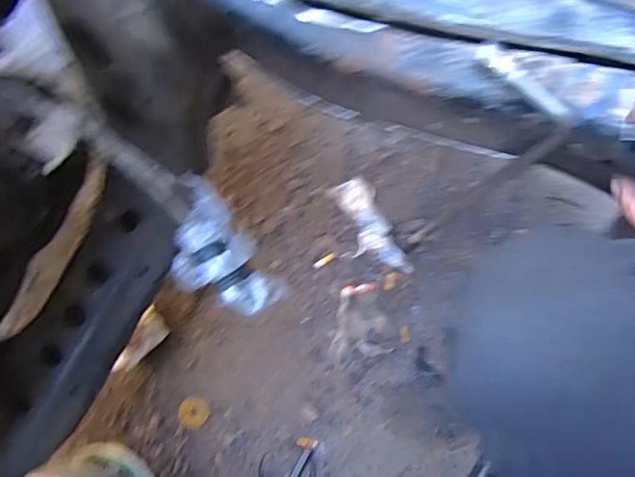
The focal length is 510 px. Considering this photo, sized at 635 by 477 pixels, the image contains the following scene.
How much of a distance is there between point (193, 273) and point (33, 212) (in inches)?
6.37

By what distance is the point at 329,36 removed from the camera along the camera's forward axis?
0.441m

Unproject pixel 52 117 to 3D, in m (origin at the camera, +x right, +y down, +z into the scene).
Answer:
(-0.241, -0.108, 0.534)

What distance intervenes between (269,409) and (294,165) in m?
0.491

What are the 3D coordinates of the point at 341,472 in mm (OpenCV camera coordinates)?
(52, 480, 988)

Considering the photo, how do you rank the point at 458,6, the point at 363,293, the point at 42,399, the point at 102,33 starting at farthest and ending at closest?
the point at 363,293, the point at 42,399, the point at 102,33, the point at 458,6

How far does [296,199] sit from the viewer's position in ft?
3.421

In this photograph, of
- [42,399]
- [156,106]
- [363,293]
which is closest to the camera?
[156,106]

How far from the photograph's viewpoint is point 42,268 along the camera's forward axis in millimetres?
883

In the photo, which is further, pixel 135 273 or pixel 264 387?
pixel 264 387

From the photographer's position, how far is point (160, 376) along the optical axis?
104.4 centimetres

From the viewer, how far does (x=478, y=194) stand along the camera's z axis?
991 mm

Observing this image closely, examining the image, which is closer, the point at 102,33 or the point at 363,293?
the point at 102,33

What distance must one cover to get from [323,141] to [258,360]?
44.4 centimetres

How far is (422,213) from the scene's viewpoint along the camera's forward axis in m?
1.019

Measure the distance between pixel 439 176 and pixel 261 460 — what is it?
674 millimetres

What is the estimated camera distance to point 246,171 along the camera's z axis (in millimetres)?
1039

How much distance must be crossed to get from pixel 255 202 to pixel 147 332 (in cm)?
32.7

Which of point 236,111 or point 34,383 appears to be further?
point 236,111

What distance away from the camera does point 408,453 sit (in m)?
0.960

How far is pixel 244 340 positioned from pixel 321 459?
0.288 m

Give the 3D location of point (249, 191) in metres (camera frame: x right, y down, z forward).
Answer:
(-0.125, -0.086, 1.044)

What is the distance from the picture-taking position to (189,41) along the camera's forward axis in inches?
20.92
